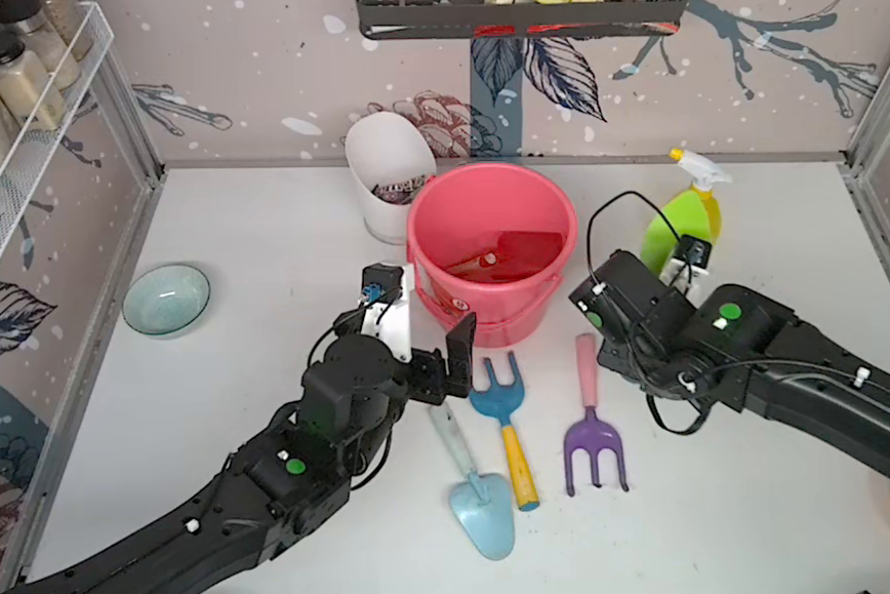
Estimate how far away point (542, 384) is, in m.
0.97
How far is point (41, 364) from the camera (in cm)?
98.1
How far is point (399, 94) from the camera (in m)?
1.19
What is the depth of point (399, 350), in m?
0.69
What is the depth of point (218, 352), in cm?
102.8
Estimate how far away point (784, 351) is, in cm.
52.1
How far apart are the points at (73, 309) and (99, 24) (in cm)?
41.7
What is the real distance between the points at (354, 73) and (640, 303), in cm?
68.7
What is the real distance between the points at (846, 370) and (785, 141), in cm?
84.3
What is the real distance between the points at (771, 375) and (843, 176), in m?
0.84
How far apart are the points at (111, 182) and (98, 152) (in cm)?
5.4
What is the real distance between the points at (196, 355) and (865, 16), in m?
1.08
